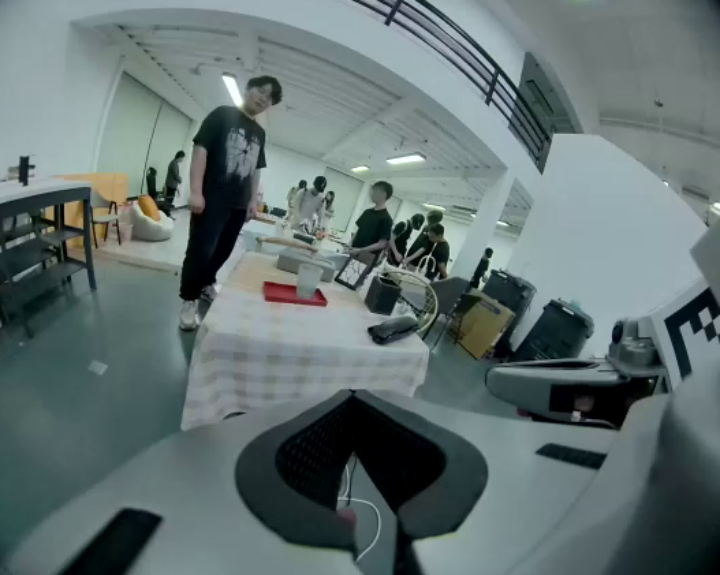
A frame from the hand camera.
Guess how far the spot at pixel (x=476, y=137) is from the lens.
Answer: 1.94 m
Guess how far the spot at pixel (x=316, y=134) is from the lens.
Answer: 4.04 m
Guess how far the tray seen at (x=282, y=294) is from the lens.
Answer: 0.61 m
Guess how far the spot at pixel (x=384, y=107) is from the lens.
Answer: 2.36 m
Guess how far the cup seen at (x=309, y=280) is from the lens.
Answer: 0.62 m
